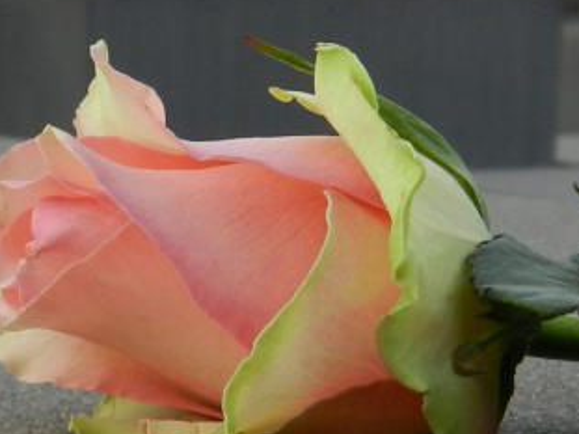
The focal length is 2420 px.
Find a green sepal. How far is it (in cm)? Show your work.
Position in the image: (401, 127)
Edge pixels: (246, 38), (488, 215)
Size in pixels = √((488 − 246)² + (215 − 38)²) = 300 px
Physical size ≈ 3.6 cm
Distance from the camera = focal length × physical size / size in pixels = 2420 × 3.6 / 300 = 29.0 cm
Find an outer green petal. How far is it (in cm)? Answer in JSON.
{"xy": [419, 261], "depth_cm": 27.0}
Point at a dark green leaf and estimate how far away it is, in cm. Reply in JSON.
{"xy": [572, 282], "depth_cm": 27.5}
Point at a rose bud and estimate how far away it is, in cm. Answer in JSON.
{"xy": [237, 282], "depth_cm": 27.4}
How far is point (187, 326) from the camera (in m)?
0.28
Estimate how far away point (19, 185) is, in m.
0.30
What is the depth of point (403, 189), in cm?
27.1
